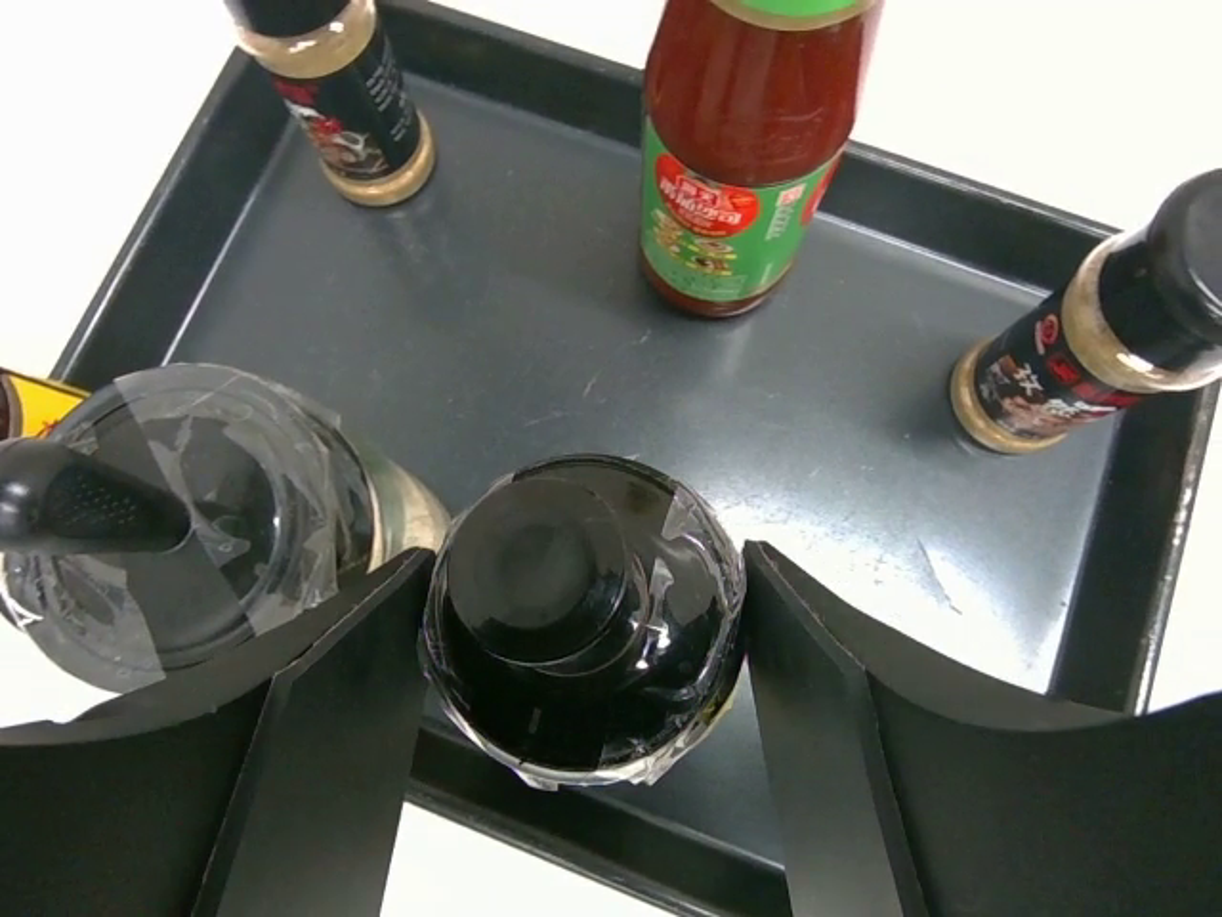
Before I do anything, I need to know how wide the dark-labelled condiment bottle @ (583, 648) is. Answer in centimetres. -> 5.2 centimetres
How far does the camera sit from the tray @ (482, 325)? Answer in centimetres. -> 26.0 centimetres
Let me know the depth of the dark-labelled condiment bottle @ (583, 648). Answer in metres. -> 0.103 metres
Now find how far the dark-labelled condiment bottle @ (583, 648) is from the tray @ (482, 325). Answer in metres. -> 0.178 metres
